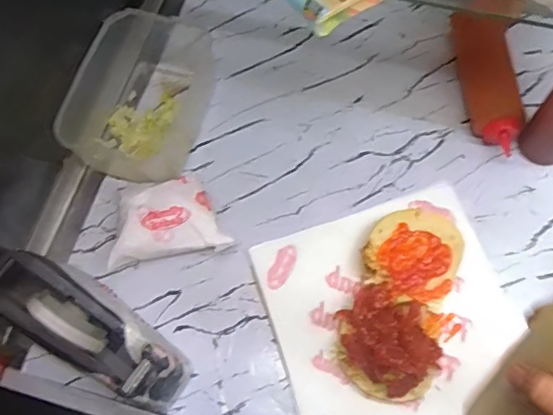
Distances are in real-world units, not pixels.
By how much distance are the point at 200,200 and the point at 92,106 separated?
18.5 centimetres

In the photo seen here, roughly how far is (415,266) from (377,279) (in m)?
0.04

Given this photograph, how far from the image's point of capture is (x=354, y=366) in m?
0.52

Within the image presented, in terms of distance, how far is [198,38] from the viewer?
68.9cm

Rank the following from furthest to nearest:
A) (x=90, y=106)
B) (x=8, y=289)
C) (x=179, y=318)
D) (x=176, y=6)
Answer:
(x=176, y=6) > (x=90, y=106) > (x=179, y=318) > (x=8, y=289)

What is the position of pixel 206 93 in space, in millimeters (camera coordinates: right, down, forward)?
(-91, -148, 662)

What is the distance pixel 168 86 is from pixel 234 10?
14.6 cm

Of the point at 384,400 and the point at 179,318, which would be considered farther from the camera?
the point at 179,318

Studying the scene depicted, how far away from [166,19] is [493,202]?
0.47 meters

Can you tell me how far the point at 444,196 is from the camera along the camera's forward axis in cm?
59.4

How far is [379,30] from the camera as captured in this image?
684 millimetres

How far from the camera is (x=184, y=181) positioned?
1.929ft

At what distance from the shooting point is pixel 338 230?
0.59 m

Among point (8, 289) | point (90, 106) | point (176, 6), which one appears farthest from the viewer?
point (176, 6)

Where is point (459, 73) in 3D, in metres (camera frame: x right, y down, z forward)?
(0.233, -0.171, 0.642)

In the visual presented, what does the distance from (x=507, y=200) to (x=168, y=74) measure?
454 millimetres

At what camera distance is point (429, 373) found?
19.57 inches

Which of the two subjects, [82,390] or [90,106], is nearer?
[82,390]

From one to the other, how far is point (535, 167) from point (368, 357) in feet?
1.02

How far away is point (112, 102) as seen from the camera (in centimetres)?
65.3

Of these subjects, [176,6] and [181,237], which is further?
[176,6]

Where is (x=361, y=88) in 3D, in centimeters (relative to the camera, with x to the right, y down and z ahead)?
(11.1, -15.5, 66.0)

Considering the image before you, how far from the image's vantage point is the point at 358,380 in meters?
0.52
